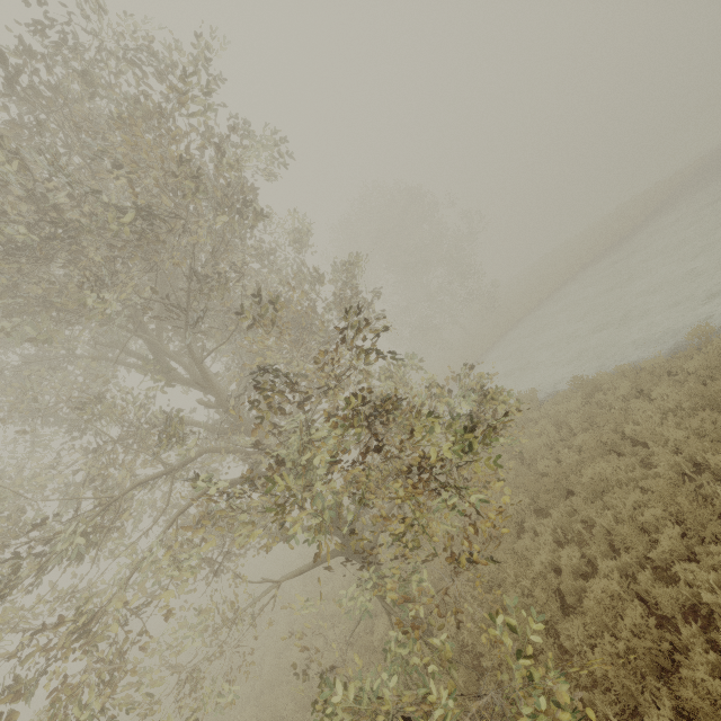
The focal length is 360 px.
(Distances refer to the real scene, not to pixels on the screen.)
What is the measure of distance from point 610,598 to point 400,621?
359 cm

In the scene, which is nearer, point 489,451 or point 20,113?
point 489,451

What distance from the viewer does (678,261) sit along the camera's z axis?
16891 mm

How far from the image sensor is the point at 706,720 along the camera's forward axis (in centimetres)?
429

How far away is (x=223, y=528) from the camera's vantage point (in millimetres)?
4680

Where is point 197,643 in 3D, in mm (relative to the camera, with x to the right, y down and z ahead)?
(-3194, 5560, 7074)

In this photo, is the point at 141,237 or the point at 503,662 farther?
the point at 503,662

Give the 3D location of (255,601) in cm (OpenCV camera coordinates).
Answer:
(-213, 487, 730)

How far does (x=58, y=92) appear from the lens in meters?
5.49

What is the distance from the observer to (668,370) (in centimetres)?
1049

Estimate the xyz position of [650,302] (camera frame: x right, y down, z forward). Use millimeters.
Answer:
(12523, -2505, 15562)

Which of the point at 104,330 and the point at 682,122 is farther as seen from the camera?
the point at 682,122

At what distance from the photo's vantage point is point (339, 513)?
5734mm

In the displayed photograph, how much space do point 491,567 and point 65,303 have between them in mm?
9909

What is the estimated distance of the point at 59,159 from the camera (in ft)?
14.6

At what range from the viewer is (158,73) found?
20.7 feet

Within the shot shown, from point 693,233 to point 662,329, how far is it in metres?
9.61

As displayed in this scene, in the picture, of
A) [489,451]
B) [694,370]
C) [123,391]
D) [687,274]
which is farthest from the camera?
[687,274]

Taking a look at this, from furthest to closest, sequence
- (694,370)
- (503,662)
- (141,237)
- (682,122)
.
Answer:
(682,122), (694,370), (503,662), (141,237)

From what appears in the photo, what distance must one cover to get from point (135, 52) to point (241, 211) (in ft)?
10.2
